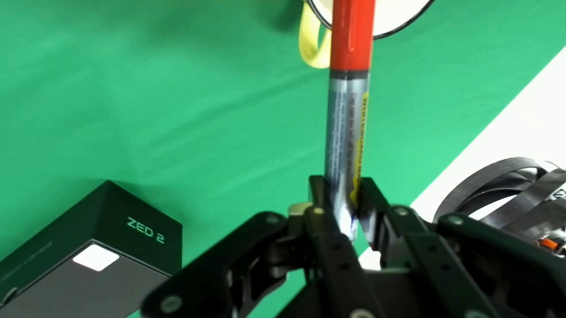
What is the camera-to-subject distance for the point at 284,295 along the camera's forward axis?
56.4cm

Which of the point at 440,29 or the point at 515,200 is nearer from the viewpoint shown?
the point at 440,29

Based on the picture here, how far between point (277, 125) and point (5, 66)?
0.22 m

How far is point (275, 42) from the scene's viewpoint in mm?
282

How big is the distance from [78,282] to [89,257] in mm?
35

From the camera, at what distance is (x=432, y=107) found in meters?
0.38

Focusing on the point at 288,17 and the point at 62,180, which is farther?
the point at 62,180

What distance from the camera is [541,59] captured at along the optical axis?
37.7 cm

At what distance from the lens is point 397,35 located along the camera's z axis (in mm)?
310

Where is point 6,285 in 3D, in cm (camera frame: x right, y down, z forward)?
(-25.8, 11.6, 30.1)

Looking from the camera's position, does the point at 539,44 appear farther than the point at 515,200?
No

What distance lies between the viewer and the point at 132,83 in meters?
0.27

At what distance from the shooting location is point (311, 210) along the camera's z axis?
12.7cm

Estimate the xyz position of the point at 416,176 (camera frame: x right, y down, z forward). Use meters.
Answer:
(0.184, 0.023, 0.452)

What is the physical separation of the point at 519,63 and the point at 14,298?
0.56m

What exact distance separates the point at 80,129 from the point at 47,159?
0.145 ft

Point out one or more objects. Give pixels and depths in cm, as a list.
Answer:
- cup (315,54): 23.6 cm
- marker (346,115): 14.1 cm

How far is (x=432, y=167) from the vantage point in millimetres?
449
